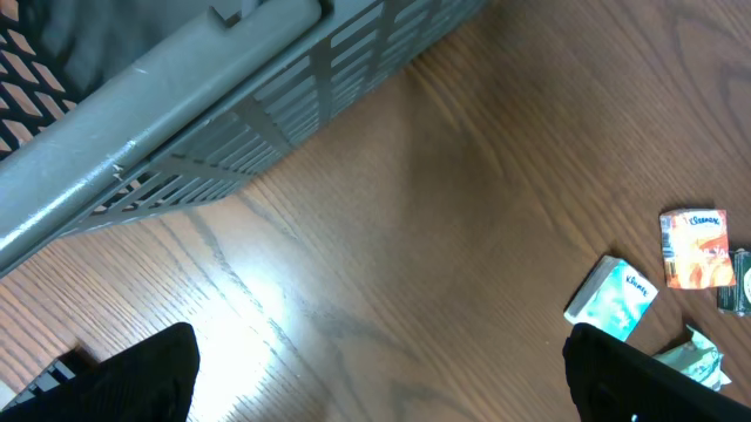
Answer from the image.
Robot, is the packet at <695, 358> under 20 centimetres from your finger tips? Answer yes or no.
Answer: no
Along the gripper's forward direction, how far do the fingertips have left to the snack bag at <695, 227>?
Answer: ~0.24 metres
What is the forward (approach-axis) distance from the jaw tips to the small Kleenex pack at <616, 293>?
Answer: ~0.21 metres
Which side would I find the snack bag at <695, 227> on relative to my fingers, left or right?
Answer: right
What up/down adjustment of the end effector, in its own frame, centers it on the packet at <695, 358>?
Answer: 0.21 metres down
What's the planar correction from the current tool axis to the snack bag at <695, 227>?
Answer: 0.30 metres to the right, 0.10 metres down
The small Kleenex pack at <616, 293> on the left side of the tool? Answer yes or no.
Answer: no
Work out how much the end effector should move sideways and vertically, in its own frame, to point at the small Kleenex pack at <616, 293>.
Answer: 0.22 metres to the right, 0.15 metres down
